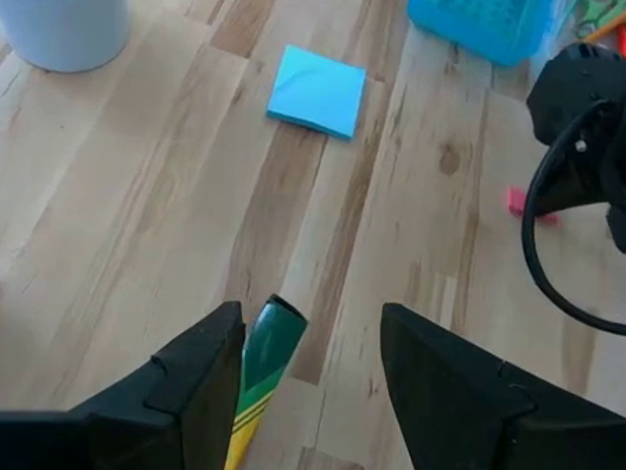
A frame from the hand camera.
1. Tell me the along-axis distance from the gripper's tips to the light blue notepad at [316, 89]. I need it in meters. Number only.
0.324
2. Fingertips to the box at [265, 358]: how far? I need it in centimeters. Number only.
13.9
